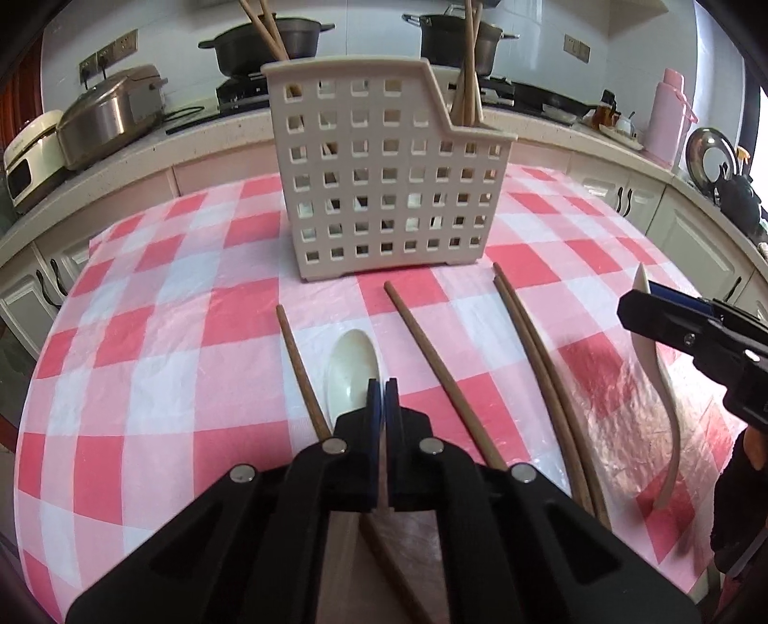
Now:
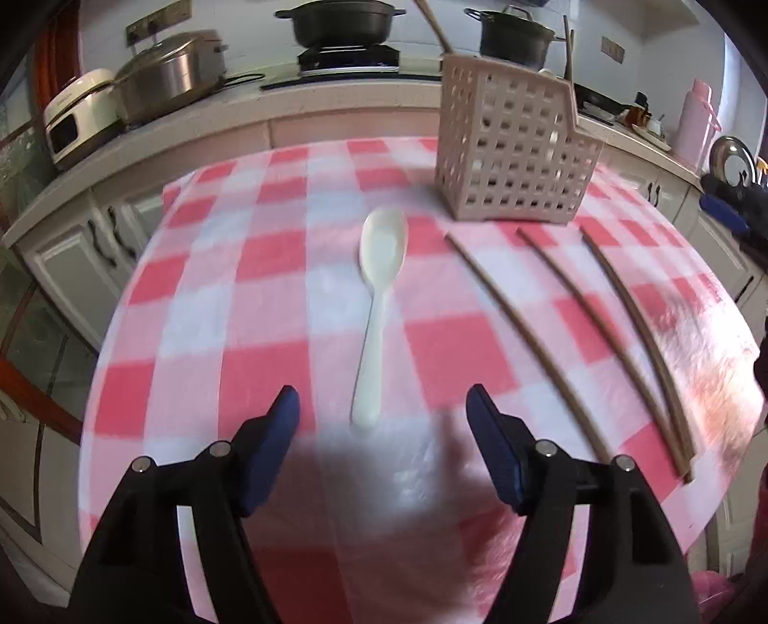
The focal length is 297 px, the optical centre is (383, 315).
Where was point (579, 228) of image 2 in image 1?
[493, 265]
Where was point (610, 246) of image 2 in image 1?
[541, 285]
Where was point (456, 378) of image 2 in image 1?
hidden
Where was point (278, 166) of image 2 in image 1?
[171, 220]
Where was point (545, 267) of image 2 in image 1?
[408, 341]
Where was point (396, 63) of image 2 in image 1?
hidden
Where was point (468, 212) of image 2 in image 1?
[315, 270]
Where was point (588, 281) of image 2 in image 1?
[481, 353]
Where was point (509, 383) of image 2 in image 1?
hidden
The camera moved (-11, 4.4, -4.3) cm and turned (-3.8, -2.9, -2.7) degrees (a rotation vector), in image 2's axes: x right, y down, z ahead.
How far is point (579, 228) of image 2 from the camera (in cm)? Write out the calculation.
In image 1: (493, 265)
Lens distortion: too large to triangulate
Estimated depth ≈ 26.1 cm
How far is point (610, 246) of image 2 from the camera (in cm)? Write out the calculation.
In image 1: (541, 285)
Lens distortion: too large to triangulate
Estimated depth ≈ 24.9 cm
